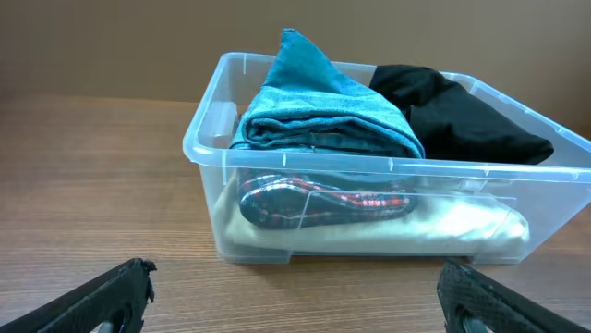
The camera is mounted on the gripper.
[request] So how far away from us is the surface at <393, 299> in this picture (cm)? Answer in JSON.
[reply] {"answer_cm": 27.9}
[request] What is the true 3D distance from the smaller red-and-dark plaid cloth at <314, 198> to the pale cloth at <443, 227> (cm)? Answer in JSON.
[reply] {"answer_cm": 14.0}
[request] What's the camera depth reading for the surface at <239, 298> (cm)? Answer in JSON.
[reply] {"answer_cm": 26.3}
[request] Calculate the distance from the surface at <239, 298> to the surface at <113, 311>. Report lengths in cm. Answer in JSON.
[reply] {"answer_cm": 20.1}
